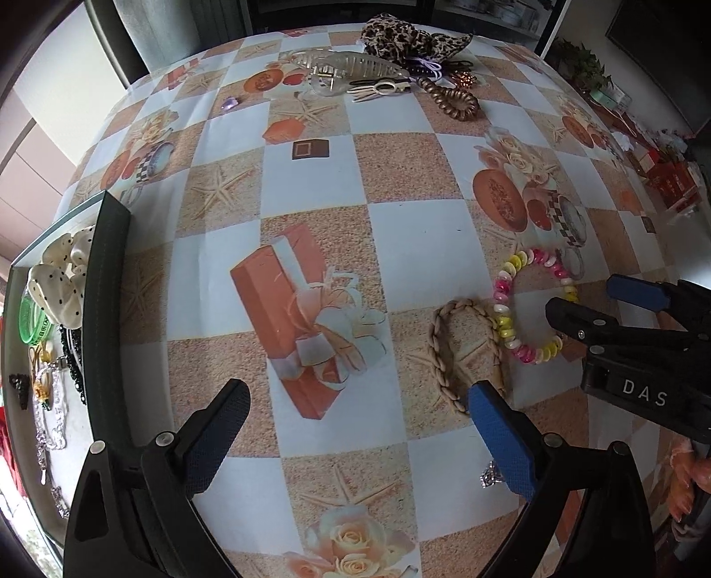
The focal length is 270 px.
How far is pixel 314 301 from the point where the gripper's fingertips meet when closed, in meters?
0.043

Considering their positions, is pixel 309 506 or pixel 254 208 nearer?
pixel 309 506

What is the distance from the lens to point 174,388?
0.124m

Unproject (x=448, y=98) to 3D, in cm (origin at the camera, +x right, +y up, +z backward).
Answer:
(8.0, 18.4, -18.5)

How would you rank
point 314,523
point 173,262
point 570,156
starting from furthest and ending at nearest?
point 570,156
point 173,262
point 314,523

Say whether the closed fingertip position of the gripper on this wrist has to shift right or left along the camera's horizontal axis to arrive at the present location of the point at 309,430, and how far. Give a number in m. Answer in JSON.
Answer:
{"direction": "left", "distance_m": 0.024}

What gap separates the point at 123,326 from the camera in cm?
13.1

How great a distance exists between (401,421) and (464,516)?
7.4cm

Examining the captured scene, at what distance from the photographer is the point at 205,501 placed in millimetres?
108

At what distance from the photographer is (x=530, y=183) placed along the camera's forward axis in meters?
0.167

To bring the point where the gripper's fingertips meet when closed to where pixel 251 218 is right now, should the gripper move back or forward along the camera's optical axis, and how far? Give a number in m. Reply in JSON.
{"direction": "forward", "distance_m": 0.021}

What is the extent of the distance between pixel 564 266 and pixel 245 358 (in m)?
0.208

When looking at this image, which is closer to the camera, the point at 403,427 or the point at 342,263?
the point at 403,427

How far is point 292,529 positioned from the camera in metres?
0.107

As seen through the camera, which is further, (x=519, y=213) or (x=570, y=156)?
(x=570, y=156)

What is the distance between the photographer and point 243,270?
0.468ft

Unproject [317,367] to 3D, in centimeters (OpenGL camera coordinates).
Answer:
(-2.0, -3.1, -13.1)

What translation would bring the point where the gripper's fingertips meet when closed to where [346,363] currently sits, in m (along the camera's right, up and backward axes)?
(-0.006, 0.006, -0.002)

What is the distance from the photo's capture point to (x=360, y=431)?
124 millimetres

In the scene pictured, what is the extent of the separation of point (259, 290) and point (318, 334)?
0.041 metres

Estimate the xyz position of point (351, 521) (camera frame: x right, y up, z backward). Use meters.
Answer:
(-0.004, -0.114, -0.110)

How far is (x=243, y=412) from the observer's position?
9.9 cm

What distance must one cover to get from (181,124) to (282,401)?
0.865ft

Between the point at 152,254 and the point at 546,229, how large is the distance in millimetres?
273

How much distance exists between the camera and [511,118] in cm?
19.0

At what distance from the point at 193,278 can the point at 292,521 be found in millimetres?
148

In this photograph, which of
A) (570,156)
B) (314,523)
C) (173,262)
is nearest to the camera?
(314,523)
